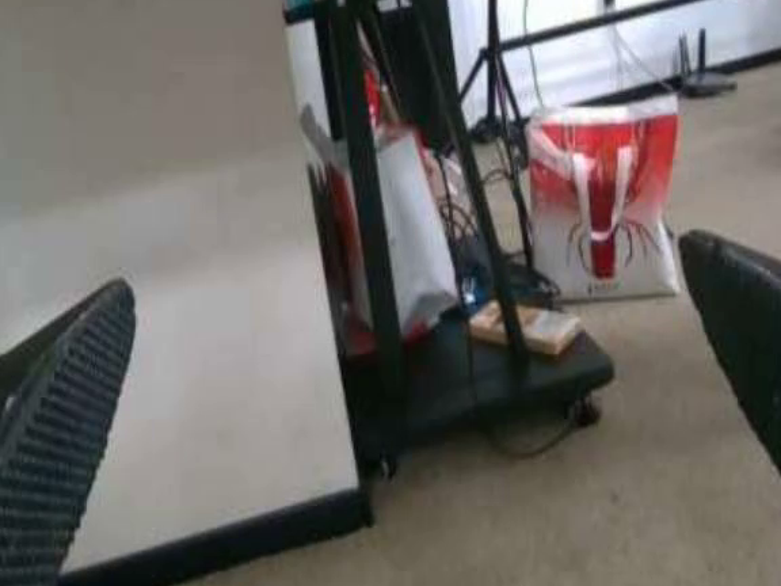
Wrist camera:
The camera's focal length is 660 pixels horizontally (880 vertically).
> Any idea how wide the red-white bag at (602, 160) is (m)?
~0.27m
